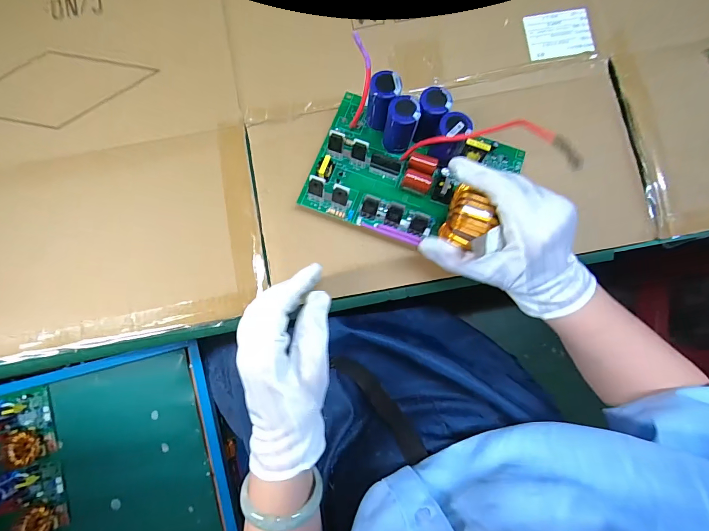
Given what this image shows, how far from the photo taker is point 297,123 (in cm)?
37.3

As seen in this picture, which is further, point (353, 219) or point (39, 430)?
point (39, 430)

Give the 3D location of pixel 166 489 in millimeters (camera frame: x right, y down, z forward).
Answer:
(-376, 449, 696)

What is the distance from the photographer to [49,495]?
0.684 meters

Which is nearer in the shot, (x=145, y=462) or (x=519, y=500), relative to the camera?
(x=519, y=500)

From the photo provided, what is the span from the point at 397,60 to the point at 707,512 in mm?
434

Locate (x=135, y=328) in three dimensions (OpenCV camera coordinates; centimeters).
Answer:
(-21.9, 6.3, 34.9)

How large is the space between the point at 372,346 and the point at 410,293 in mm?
90

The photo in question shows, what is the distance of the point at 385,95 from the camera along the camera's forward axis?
0.317 metres

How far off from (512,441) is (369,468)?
157 mm

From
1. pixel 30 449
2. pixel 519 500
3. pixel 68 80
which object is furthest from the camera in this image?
pixel 30 449

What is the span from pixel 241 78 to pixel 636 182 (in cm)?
43.0

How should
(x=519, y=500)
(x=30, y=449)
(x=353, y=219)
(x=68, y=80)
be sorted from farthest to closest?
1. (x=30, y=449)
2. (x=68, y=80)
3. (x=353, y=219)
4. (x=519, y=500)

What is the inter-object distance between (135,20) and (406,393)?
53.3 cm

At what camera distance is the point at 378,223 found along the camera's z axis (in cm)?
33.7

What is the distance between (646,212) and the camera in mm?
355

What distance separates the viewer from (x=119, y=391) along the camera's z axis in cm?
70.5

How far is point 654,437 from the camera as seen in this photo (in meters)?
0.271

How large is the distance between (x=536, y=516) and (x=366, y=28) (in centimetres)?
46.5

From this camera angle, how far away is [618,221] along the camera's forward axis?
13.91 inches

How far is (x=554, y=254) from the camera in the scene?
10.95 inches

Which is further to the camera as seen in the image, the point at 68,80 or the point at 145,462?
the point at 145,462

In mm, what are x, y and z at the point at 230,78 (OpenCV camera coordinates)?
(-135, -203, 379)
